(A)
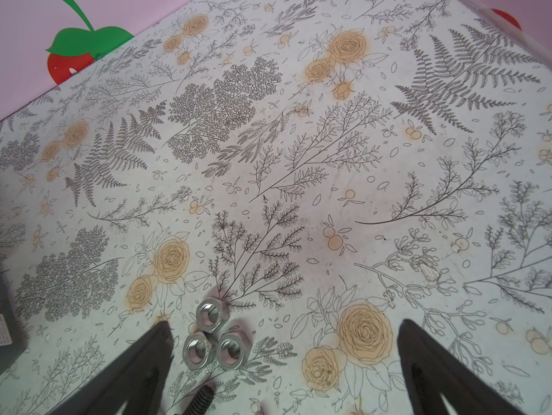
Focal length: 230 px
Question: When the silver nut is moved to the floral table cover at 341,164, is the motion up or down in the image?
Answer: Up

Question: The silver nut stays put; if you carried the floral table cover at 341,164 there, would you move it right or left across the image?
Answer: Left

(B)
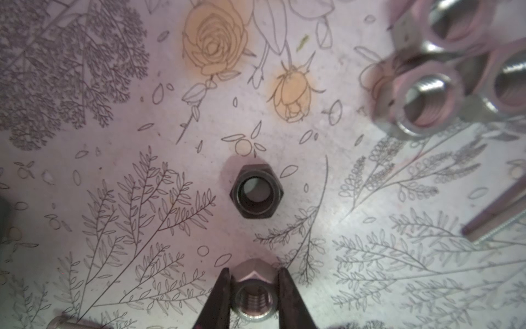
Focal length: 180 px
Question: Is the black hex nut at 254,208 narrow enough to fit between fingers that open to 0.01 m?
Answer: No

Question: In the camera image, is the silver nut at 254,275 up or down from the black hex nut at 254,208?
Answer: Down

